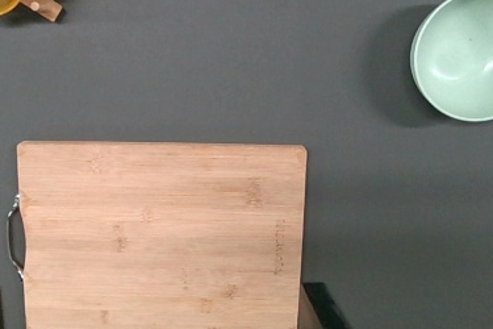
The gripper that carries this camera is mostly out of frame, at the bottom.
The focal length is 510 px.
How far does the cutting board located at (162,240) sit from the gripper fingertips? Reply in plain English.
Right now, the cutting board located at (162,240) is 439 millimetres from the gripper tips.
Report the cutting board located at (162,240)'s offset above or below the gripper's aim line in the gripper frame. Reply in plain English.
The up/down move of the end effector in its own frame that lines it up with the cutting board located at (162,240) is 111 millimetres down.
